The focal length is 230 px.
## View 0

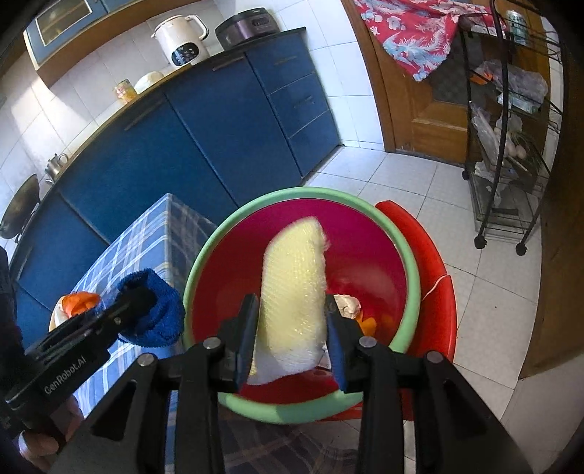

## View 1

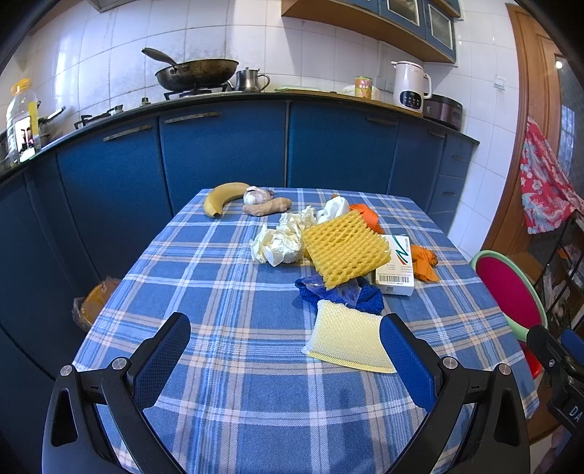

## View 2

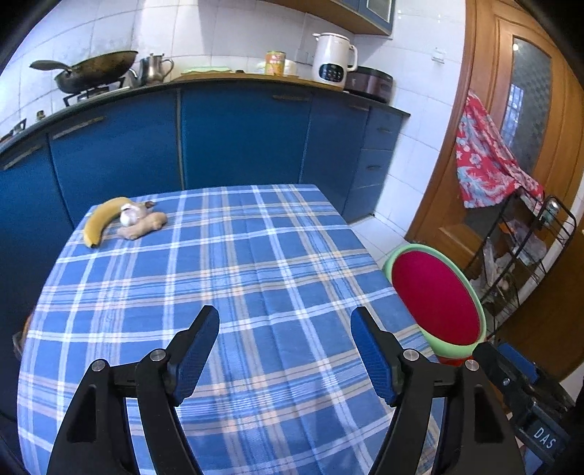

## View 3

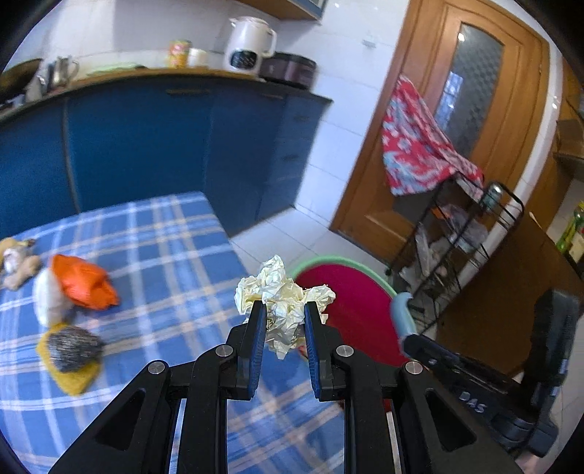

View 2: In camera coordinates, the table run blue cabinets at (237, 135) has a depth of 621 mm.
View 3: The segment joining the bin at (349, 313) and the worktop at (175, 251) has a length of 353 mm.
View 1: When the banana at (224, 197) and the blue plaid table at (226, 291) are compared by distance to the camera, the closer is the blue plaid table.
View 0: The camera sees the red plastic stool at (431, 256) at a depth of 201 mm.
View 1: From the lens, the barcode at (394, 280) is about 244 mm away.
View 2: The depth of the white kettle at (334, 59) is 717 mm.
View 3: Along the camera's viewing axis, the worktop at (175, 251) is 291 mm out.
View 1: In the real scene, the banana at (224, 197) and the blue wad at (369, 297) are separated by 345 mm, point to point.
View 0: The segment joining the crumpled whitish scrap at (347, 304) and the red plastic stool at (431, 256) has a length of 198 mm.
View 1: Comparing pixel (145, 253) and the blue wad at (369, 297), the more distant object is pixel (145, 253).
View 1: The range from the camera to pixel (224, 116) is 537 mm.
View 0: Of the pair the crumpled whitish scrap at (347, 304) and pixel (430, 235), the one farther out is pixel (430, 235).
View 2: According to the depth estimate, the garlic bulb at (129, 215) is 315 mm from the camera.
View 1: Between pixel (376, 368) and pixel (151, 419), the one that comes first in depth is pixel (151, 419).
